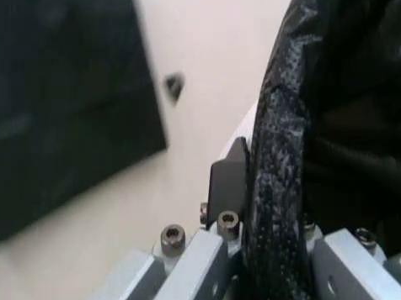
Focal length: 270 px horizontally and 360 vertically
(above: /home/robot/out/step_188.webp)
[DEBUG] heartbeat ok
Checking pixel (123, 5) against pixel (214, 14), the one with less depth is pixel (123, 5).
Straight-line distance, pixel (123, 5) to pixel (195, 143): 274 mm.
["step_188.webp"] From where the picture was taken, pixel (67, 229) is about 512 mm away.
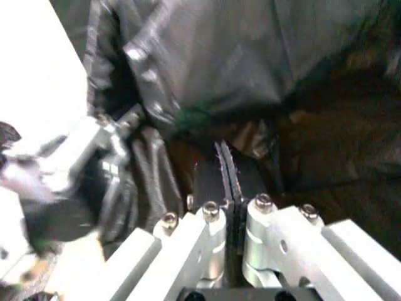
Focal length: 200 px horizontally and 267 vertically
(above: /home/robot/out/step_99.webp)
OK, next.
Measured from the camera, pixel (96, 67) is 153 mm away.
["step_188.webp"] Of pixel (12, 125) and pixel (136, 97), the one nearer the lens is pixel (12, 125).
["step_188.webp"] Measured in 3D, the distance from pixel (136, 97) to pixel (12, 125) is 196 mm.
